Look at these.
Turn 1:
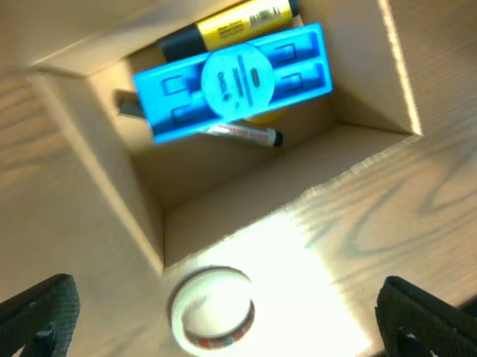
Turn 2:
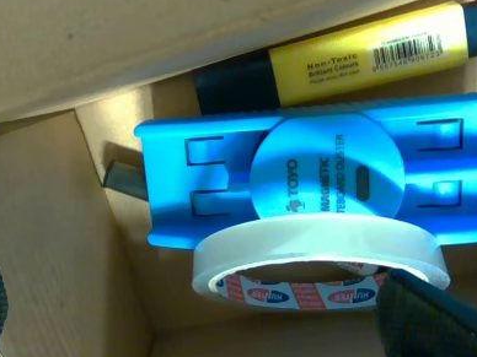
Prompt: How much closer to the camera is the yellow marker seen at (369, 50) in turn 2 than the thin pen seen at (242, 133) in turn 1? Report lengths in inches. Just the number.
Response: 4.6

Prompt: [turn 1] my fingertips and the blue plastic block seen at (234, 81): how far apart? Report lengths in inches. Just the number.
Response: 6.6

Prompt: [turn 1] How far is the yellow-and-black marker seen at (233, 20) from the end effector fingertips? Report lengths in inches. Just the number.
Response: 8.5

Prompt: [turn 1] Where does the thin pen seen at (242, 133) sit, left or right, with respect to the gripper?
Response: right

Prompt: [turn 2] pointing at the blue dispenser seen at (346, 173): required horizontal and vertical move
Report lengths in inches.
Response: right by 2.1, up by 0.2

